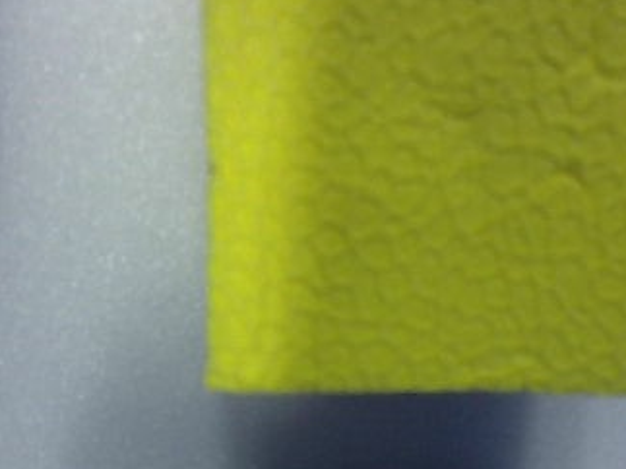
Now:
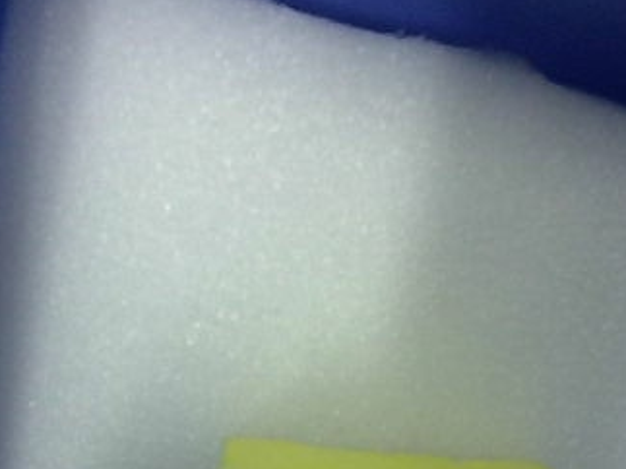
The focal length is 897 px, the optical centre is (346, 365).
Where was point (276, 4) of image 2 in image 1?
out of view
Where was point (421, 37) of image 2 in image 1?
out of view
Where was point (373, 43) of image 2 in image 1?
out of view
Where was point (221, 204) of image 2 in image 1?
out of view
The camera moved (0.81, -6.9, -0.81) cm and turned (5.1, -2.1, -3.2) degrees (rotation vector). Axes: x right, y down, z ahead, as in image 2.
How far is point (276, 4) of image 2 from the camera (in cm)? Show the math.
In image 1: out of view, so can't triangulate
Depth by eye ≈ 15.4 cm
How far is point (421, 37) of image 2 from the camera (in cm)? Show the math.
In image 1: out of view, so can't triangulate
Depth by eye ≈ 15.6 cm
